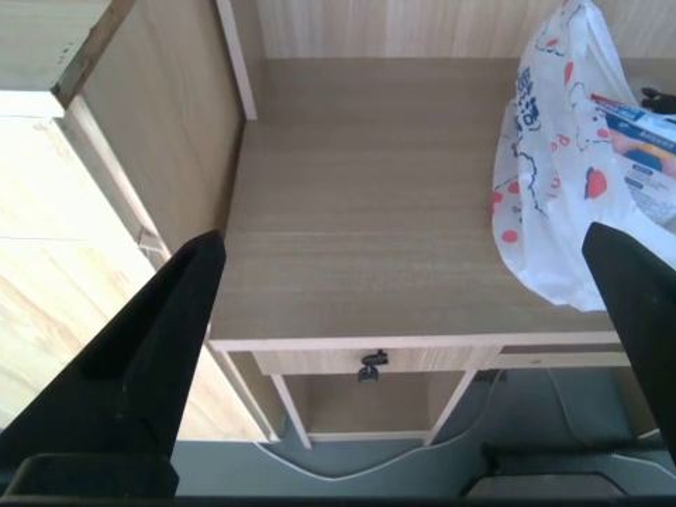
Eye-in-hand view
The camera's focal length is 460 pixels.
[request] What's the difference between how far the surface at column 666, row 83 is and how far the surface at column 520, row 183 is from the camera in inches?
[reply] 8 inches
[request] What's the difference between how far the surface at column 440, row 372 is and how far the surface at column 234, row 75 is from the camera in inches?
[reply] 10 inches
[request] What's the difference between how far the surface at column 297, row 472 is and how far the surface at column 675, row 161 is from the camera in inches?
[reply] 24 inches
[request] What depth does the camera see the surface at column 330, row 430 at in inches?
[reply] 39 inches
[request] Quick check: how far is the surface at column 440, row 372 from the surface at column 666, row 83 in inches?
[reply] 24 inches
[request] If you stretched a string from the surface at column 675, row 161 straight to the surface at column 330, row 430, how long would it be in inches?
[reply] 32 inches
